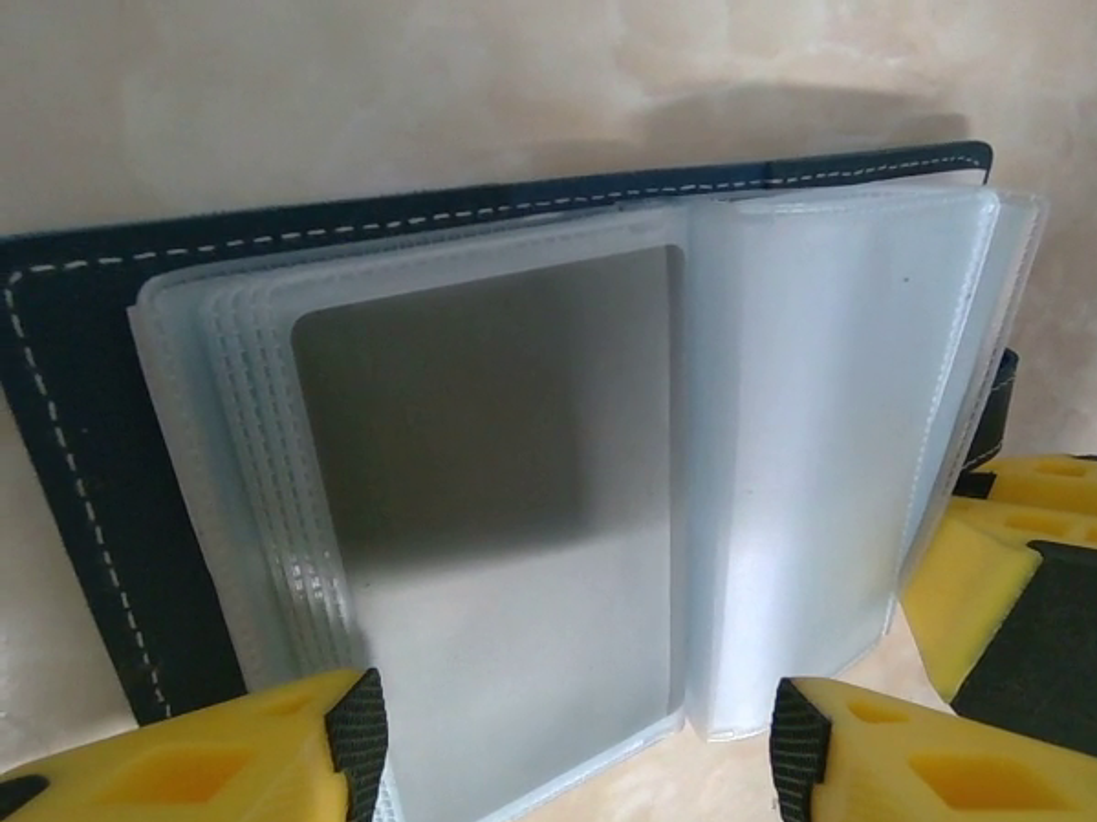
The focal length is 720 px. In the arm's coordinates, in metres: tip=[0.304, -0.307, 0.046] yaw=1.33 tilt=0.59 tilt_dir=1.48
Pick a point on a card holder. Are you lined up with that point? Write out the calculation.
Card holder: at (592, 471)
Where the gripper would land: (512, 636)
Offset right in the image ≈ 0.015 m
Offset up in the image ≈ 0.024 m
Image right, in the arm's axes = (cos(yaw), sin(yaw)) = (cos(1.33), sin(1.33)) = (0.238, 0.971)
Image up, in the arm's axes = (-sin(yaw), cos(yaw)) = (-0.971, 0.238)
Move = offset right * image right + offset up * image up = 0.015 * (0.238, 0.971) + 0.024 * (-0.971, 0.238) = (-0.020, 0.020) m
Goal = tip + move = (0.304, -0.307) + (-0.020, 0.020) = (0.284, -0.287) m
Length of the move = sqrt((-0.020)^2 + 0.020^2) = 0.028 m
Lined up (within 0.02 m)? 0.028 >= 0.02, so no
